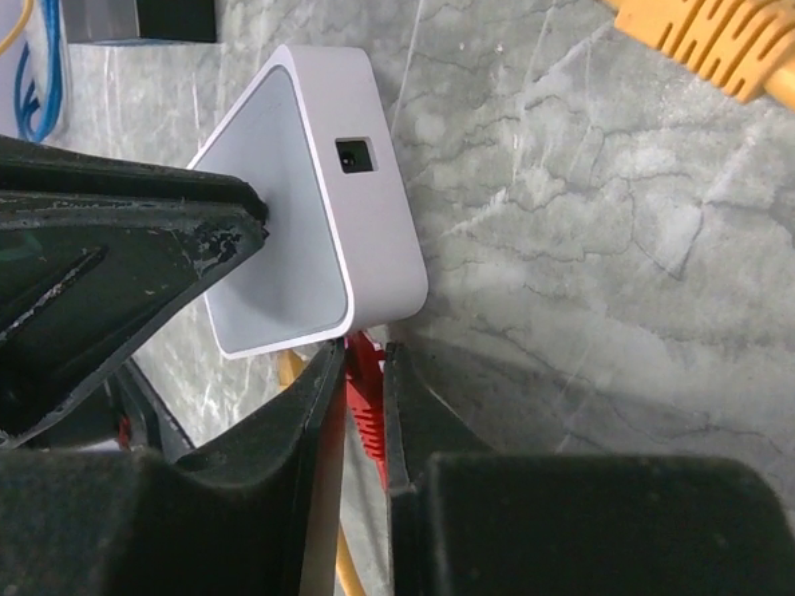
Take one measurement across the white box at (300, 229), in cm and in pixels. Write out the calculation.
Actual size ≈ 6.8 cm
Edge pixels: (259, 73), (329, 337)
Size in the image = √((329 − 259)² + (337 − 73)²) = 273 px
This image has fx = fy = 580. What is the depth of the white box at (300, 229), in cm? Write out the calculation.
Depth = focal length × actual size ÷ size in the image = 580 × 6.8 ÷ 273 = 14.4 cm
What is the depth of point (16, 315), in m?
0.136
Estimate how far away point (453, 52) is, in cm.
12.1
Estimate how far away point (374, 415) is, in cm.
14.8
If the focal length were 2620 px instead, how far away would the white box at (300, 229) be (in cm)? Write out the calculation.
Depth = focal length × actual size ÷ size in the image = 2620 × 6.8 ÷ 273 = 65.3 cm
